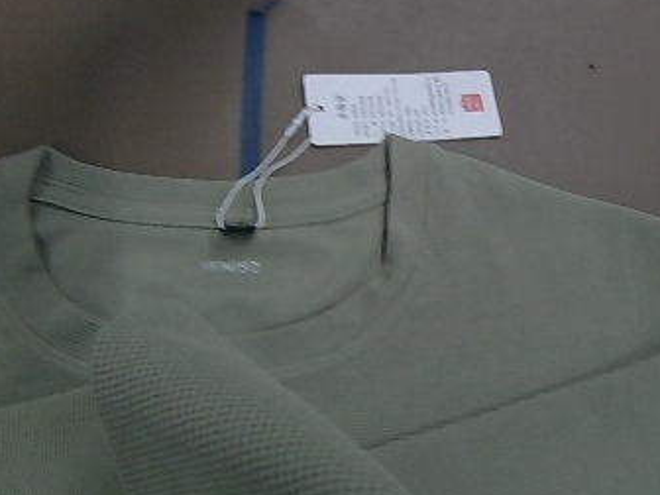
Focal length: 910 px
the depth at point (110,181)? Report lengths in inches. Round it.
17 inches.
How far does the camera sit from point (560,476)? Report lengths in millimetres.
402 millimetres.
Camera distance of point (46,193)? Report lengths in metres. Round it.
0.42 metres.
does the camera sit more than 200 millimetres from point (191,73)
Yes.
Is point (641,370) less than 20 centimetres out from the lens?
No.
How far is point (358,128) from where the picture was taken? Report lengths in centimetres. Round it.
46 centimetres.
